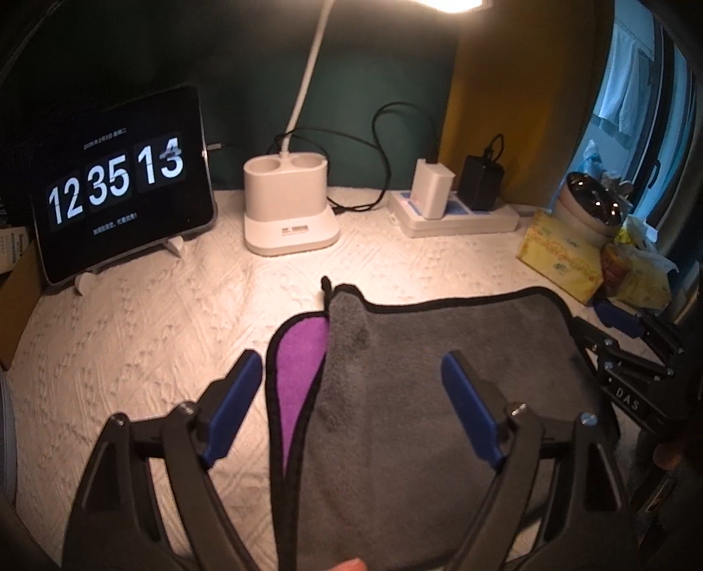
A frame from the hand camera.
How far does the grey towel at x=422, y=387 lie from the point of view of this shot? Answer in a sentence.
Relative to the camera, the grey towel at x=422, y=387 sits at a depth of 17.3 centimetres.
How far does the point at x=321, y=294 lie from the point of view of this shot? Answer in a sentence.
Relative to the camera, the point at x=321, y=294 sits at a depth of 23.6 centimetres.
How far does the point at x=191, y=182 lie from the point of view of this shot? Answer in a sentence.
Relative to the camera, the point at x=191, y=182 sits at a depth of 24.5 centimetres.
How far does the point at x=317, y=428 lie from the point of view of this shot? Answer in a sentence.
Relative to the camera, the point at x=317, y=428 sits at a depth of 13.8 centimetres.
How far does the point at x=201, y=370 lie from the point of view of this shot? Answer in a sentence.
Relative to the camera, the point at x=201, y=370 sits at a depth of 17.1 centimetres.
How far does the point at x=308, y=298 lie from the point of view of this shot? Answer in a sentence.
Relative to the camera, the point at x=308, y=298 sits at a depth of 23.1 centimetres.
